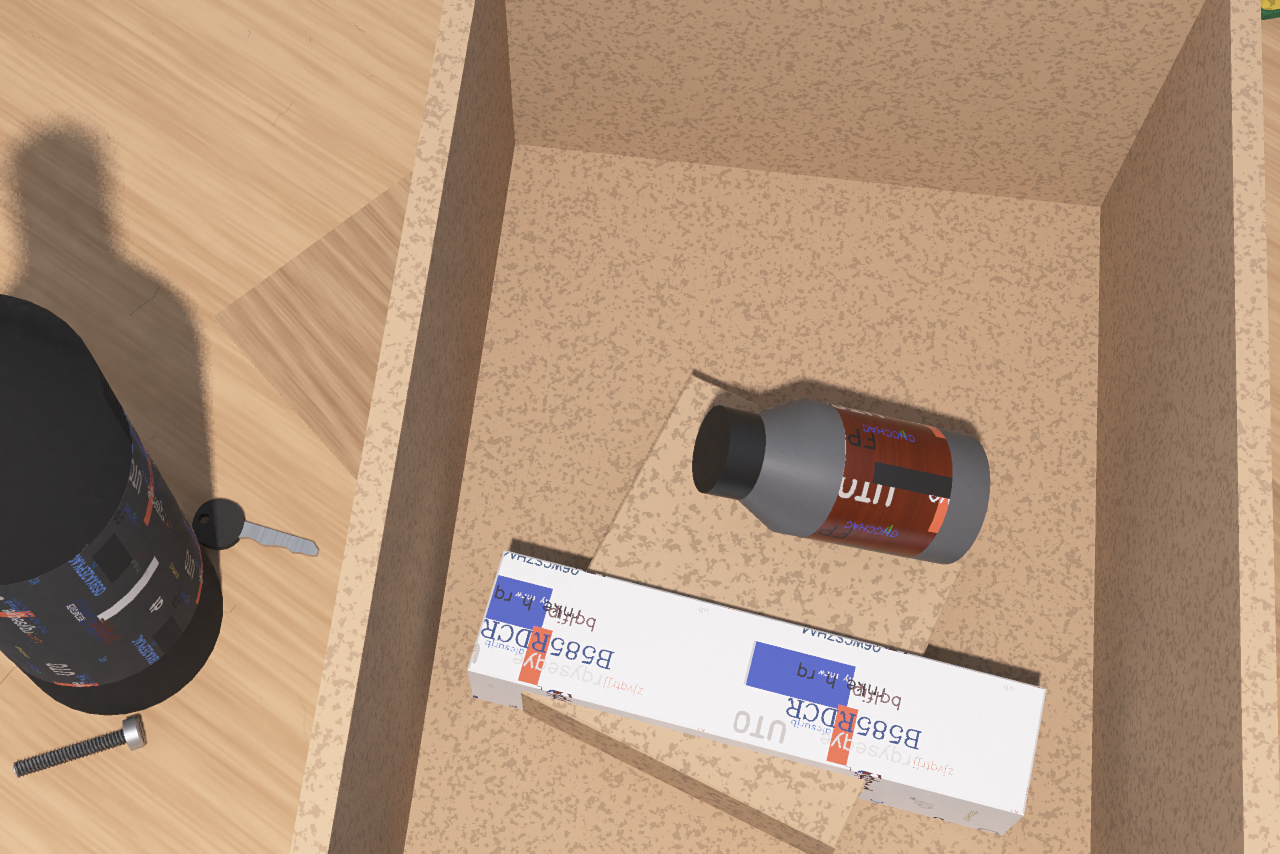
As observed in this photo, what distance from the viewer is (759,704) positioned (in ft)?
2.10

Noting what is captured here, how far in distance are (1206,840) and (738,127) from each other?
1.105 feet

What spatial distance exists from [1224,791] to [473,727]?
0.27 meters

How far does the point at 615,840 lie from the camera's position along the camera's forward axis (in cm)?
66.0

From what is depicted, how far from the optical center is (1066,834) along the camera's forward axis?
2.180 ft

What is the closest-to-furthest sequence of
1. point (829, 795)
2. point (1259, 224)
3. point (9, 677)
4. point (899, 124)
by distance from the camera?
1. point (1259, 224)
2. point (829, 795)
3. point (9, 677)
4. point (899, 124)

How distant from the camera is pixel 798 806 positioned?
637 millimetres

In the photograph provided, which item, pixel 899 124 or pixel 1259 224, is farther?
pixel 899 124

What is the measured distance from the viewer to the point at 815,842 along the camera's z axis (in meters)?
0.64

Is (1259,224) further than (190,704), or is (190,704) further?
(190,704)

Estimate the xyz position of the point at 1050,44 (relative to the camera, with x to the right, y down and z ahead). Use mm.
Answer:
(146, -136, 666)

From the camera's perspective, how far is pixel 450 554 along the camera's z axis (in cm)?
69.9

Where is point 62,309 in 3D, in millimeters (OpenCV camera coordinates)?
(-227, -46, 738)

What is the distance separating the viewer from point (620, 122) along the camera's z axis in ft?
2.44

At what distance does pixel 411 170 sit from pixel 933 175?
212 millimetres

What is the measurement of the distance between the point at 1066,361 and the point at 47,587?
1.300 ft

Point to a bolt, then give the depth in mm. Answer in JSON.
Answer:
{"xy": [85, 748], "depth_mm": 663}

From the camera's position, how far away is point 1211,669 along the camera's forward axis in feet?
1.78

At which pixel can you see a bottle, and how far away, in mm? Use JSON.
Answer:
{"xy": [848, 477], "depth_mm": 618}
